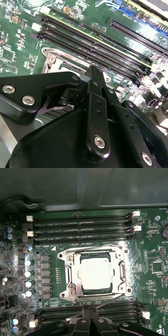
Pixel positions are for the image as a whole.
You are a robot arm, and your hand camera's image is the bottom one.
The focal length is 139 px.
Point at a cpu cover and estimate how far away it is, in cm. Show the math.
Pixel: (70, 274)
Edge pixels: (65, 275), (125, 270)
Size in the image = √((125 - 65)² + (275 - 270)²) = 60 px
Physical size ≈ 8.4 cm
Distance from the camera = focal length × physical size / size in the image = 139 × 8.4 / 60 = 19.5 cm
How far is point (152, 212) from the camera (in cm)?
20.6
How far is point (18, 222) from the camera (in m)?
0.195
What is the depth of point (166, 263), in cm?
20.2
